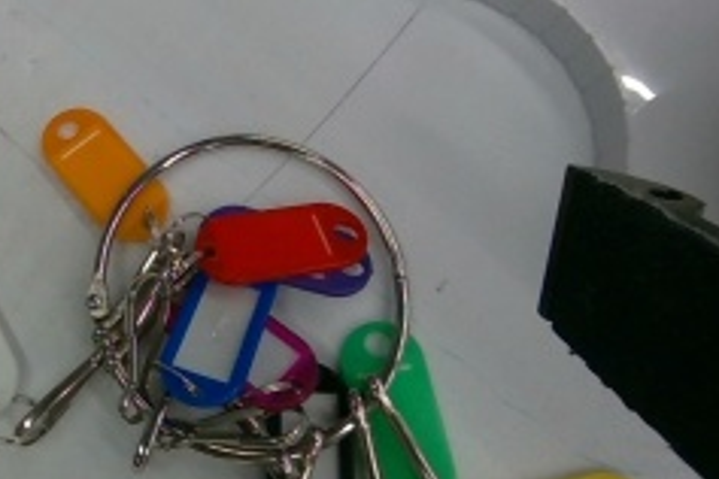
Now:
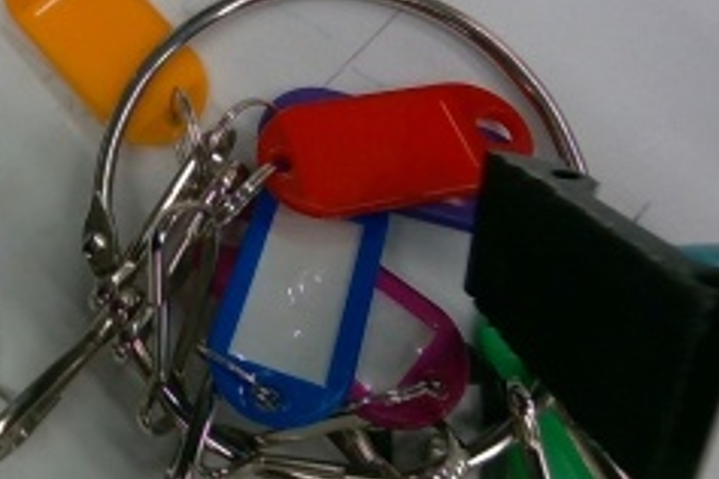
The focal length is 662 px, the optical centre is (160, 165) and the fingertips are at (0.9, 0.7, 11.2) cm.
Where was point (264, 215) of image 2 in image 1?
[199, 285]
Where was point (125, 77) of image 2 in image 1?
[116, 198]
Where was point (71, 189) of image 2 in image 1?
[81, 269]
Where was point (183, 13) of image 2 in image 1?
[154, 158]
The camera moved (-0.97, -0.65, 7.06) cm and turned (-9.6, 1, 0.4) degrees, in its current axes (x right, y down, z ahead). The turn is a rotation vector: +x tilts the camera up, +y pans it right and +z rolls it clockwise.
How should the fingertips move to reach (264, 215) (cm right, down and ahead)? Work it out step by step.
In image 1: (199, 285)
Lens distortion: small
Without the rotation = (199, 285) rotated by (9.6, -1, -0.4) degrees = (187, 173)
Disparity in x = 187 - 264 = -77 px
Pixels from centre = 187 - 160 = 27 px
Depth = (focal length · move right - pixels from centre · move ahead) / disparity = (662 · (-0.97) - 27 · 7.06) / (-77) = (-642.14 - 190.62) / (-77) = -832.76 / (-77) = 10.8 cm
Right of the camera = (x - centre x) · depth / focal length = (264 - 160) · 10.8 / 662 = 1.7 cm
Down from the camera = (y - centre y) · depth / focal length = (215 - 165) · 10.8 / 662 = 0.8 cm
Offset = (right, down, depth) - fingertips = (1.7, 0.8, 10.8) - (0.9, 0.7, 11.2) = (0.8, 0.1, -0.4) cm
Between the fingers? yes
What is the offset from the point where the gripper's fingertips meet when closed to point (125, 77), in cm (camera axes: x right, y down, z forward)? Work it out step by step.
In image 1: (116, 198)
Lens distortion: small
Without the rotation = (116, 198) rotated by (9.6, -1, -0.4) degrees = (104, 87)
Disparity in x = 104 - 125 = -21 px
Pixels from centre = 104 - 160 = -56 px
Depth = (focal length · move right - pixels from centre · move ahead) / disparity = (662 · (-0.97) - (-56) · 7.06) / (-21) = (-642.14 - (-395.36)) / (-21) = -246.78 / (-21) = 11.8 cm
Right of the camera = (x - centre x) · depth / focal length = (125 - 160) · 11.8 / 662 = -0.6 cm
Down from the camera = (y - centre y) · depth / focal length = (77 - 165) · 11.8 / 662 = -1.6 cm
Offset = (right, down, depth) - fingertips = (-0.6, -1.6, 11.8) - (0.9, 0.7, 11.2) = (-1.5, -2.3, 0.6) cm
Between the fingers? no
